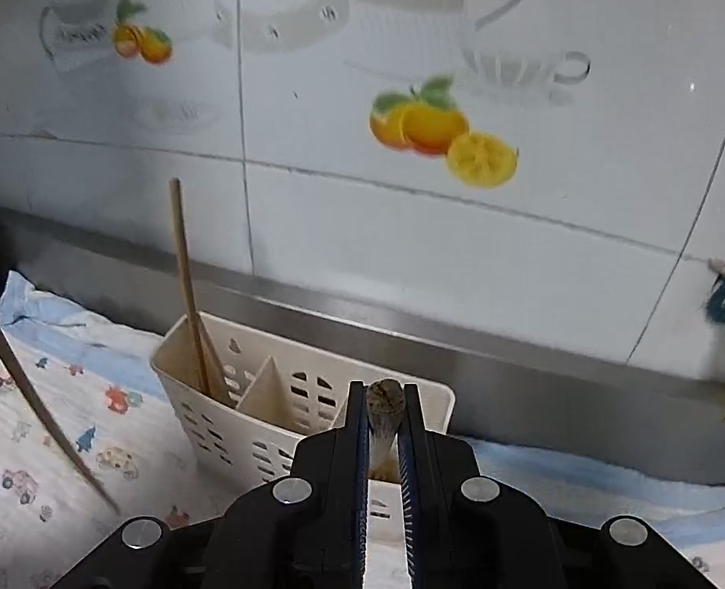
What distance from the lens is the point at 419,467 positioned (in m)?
0.09

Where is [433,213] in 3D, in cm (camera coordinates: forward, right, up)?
(33.2, 5.0, 5.7)

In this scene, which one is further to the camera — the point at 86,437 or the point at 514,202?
the point at 86,437

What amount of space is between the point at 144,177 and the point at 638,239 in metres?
0.41

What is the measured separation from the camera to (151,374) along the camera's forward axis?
46.2 cm

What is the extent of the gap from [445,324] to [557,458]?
16.7 cm

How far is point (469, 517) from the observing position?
0.08 metres

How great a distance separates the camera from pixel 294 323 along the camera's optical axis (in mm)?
405

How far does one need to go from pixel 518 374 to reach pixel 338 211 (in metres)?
0.19

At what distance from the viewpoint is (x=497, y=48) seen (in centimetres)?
25.0

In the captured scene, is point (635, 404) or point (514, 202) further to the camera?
point (635, 404)

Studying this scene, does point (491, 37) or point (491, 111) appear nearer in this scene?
point (491, 37)

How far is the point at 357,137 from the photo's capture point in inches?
12.44

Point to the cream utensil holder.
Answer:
[254,408]

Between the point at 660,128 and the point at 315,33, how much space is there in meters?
0.23

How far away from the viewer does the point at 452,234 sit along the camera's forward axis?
33.9cm

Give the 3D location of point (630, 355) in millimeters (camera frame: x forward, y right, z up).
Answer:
(349, 217, -51)

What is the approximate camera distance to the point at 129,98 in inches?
13.82
